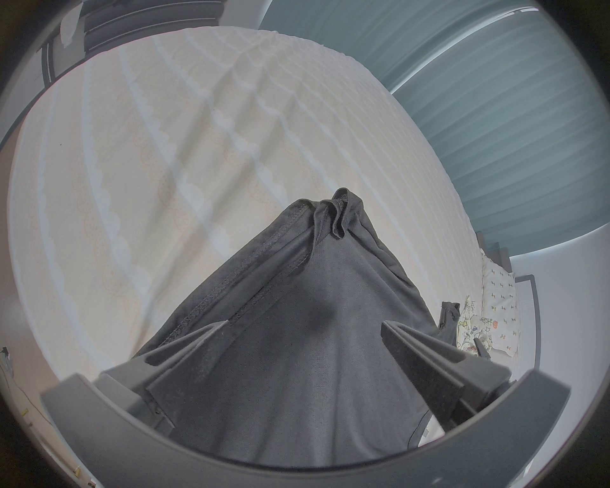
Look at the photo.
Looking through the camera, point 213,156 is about 14.2 centimeters away.
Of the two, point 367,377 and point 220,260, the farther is point 367,377.
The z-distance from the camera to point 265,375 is 11.5 centimeters.
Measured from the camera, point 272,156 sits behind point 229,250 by 4.3 centimeters.
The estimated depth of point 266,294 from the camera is 13.3 centimeters.
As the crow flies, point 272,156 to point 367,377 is 29.1 centimeters.
